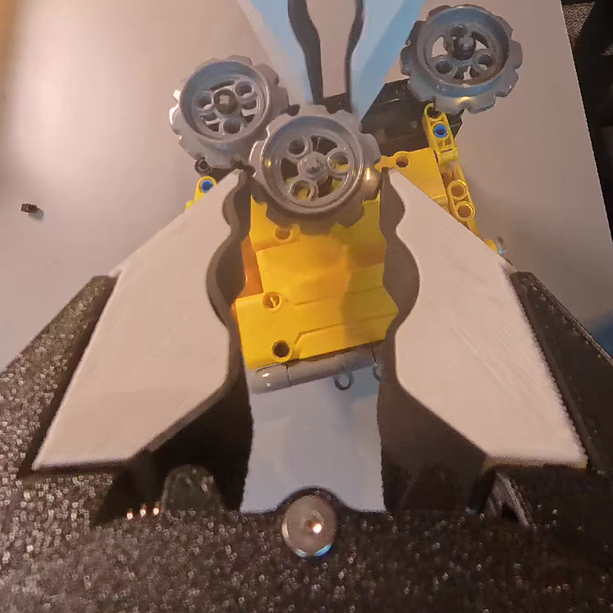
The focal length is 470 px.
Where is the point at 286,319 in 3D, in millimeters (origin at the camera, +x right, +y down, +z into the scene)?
(-6, 2, 158)

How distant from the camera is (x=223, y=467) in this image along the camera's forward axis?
0.847ft

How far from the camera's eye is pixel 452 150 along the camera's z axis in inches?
6.55

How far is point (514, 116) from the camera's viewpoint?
27.0 centimetres

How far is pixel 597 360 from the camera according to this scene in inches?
3.05

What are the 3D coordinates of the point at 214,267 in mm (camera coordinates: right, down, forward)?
(-18, -9, 97)

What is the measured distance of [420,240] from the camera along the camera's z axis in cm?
10.2

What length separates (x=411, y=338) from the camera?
0.082 m

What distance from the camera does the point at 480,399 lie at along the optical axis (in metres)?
0.073

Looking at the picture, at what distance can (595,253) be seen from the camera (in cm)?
26.5
